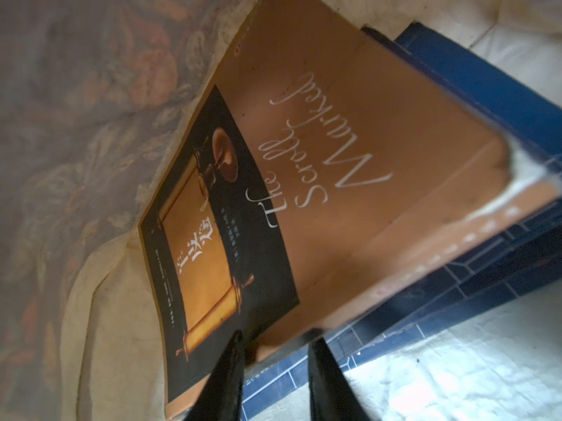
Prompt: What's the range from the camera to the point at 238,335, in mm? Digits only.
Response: 89

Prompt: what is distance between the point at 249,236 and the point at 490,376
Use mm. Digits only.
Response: 141

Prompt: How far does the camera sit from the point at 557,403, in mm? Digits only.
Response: 110

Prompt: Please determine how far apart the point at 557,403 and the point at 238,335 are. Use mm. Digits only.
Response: 147

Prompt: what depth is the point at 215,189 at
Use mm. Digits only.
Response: 133

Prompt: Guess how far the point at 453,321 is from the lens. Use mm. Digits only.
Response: 138

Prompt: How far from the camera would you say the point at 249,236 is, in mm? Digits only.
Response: 111

